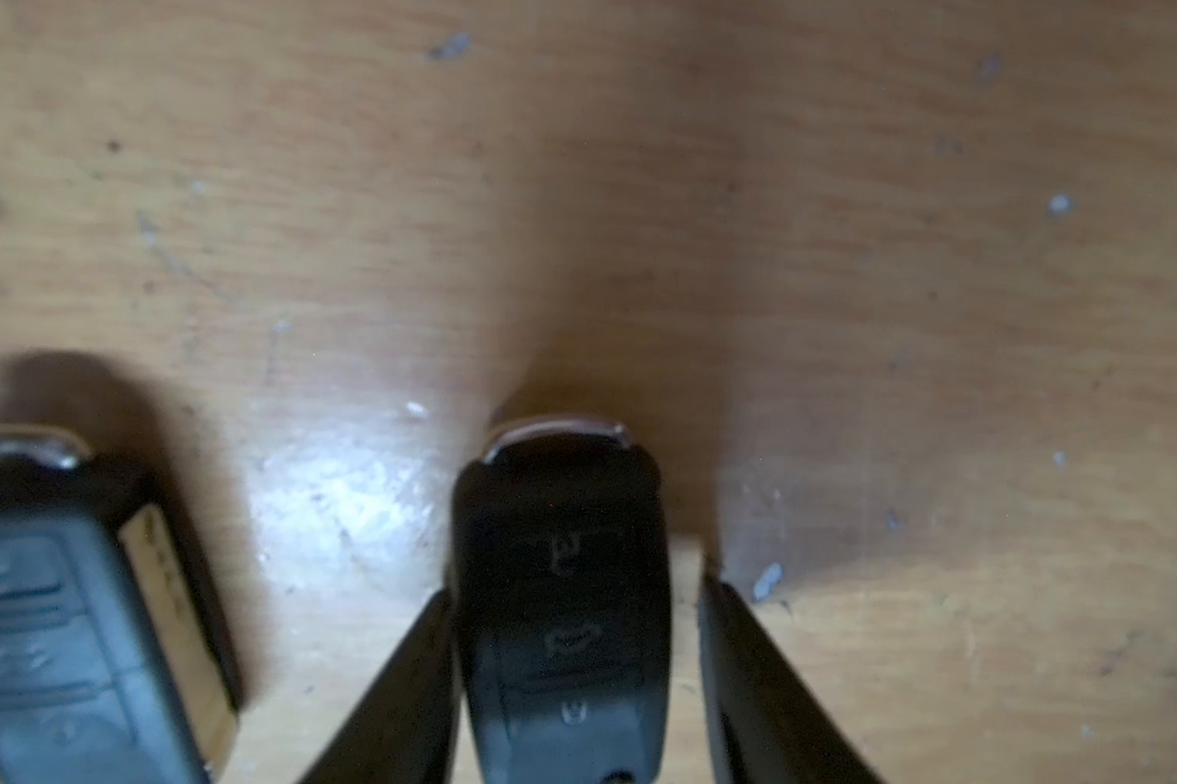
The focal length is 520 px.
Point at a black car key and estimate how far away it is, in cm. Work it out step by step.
Location: (557, 511)
Endpoints: (457, 607), (669, 598)
Size in the image = sqrt((669 - 457)**2 + (607 - 598)**2) = 212 px
Physical size ~ 3.1 cm
Depth = focal length * physical size / size in the image = 520 * 3.1 / 212 = 7.6 cm
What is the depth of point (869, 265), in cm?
7.8
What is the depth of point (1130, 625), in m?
0.103
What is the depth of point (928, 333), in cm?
8.2
